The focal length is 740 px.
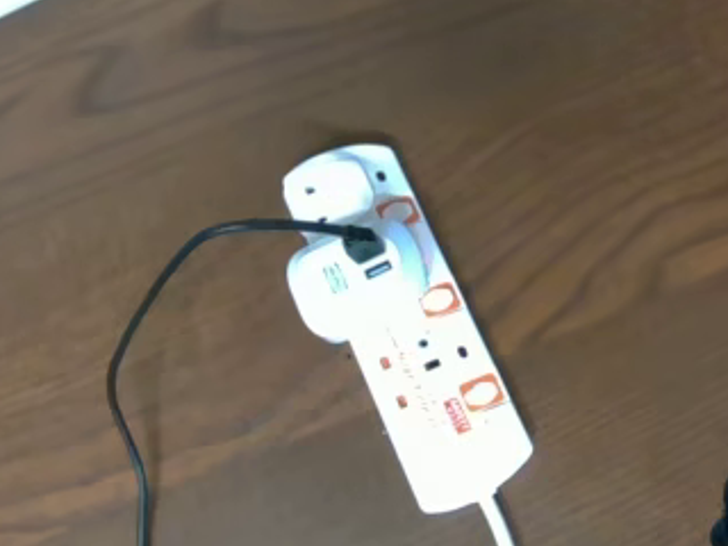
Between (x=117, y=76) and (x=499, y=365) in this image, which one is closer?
(x=499, y=365)

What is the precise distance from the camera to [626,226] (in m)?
0.426

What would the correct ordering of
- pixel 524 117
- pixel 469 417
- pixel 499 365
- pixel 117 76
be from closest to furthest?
pixel 469 417 < pixel 499 365 < pixel 524 117 < pixel 117 76

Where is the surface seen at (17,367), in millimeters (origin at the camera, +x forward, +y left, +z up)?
(448, 218, -59)

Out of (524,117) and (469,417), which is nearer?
(469,417)

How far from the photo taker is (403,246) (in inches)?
14.75

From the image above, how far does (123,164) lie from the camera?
47.5cm

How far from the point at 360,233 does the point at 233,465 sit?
15.6 cm

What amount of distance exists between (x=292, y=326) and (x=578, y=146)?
0.648 ft

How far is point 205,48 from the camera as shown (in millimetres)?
489

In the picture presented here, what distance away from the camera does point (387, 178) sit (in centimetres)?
42.3

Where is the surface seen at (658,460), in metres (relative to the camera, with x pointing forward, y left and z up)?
(0.391, -0.154, -0.099)

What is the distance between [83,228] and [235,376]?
0.143 metres

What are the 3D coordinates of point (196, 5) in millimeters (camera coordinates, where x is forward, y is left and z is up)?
(498, 113, 180)

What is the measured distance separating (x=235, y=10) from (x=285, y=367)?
242 mm

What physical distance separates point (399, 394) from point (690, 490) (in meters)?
0.158

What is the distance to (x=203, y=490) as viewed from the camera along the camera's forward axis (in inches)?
16.34

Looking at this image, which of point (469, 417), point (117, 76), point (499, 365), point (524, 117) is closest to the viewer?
point (469, 417)

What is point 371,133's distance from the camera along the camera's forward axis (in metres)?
0.459

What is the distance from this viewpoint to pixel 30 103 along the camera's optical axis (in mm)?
495

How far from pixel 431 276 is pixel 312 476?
0.130 meters

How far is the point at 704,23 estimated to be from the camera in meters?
0.451

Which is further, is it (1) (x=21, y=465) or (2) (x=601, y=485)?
(1) (x=21, y=465)
